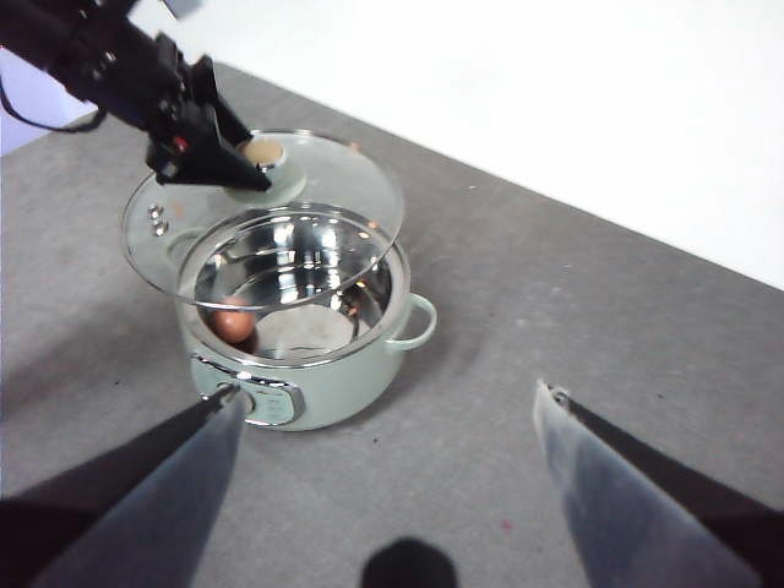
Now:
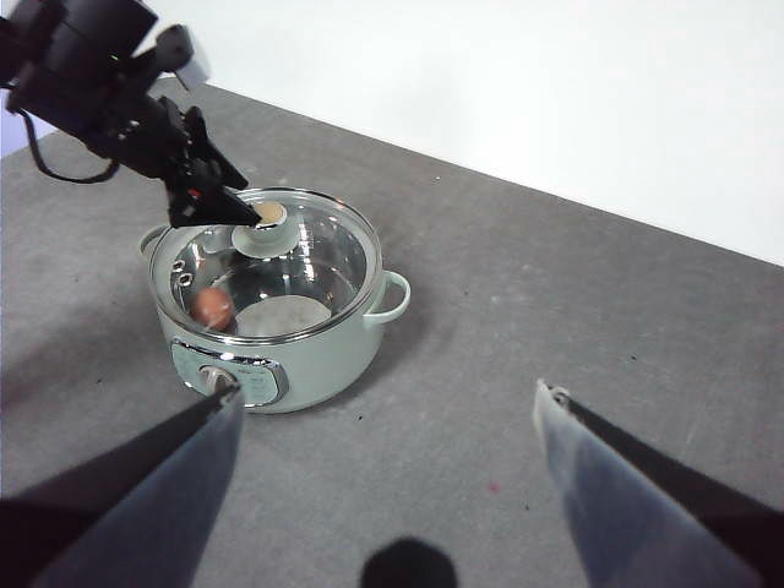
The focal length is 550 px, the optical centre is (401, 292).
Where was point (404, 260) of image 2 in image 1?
[431, 274]
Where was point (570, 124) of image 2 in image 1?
[613, 142]
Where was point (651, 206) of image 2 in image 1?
[691, 233]
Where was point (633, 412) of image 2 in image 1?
hidden
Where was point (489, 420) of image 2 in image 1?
[506, 453]
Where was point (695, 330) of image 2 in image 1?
[727, 370]
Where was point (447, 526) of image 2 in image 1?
[456, 563]
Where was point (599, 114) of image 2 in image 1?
[645, 135]
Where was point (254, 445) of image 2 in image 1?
[266, 462]
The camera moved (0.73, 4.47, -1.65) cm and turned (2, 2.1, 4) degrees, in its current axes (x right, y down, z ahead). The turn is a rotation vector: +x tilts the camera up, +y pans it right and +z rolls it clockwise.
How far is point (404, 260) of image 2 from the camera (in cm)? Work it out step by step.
In image 1: (431, 274)
Lens distortion: small
Without the rotation = (431, 274) rotated by (-2, -2.1, -4) degrees = (410, 292)
Parallax in y = 292 - 260 = 32 px
Pixels from centre = 292 - 292 = 0 px
Depth = (focal length × move down - pixels from centre × move ahead) / parallax = (550 × 4.47 - 0 × (-1.65)) / 32 = (2458.5 - 0) / 32 = 2458.5 / 32 = 76.8 cm
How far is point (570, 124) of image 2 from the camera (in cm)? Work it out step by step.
In image 1: (613, 142)
Lens distortion: small
Without the rotation = (613, 142) rotated by (-2, -2.1, -4) degrees = (578, 151)
Parallax in y = 151 - 124 = 27 px
Pixels from centre = 151 - 292 = -141 px
Depth = (focal length × move down - pixels from centre × move ahead) / parallax = (550 × 4.47 - (-141) × (-1.65)) / 27 = (2458.5 - 232.65) / 27 = 2225.85 / 27 = 82.4 cm
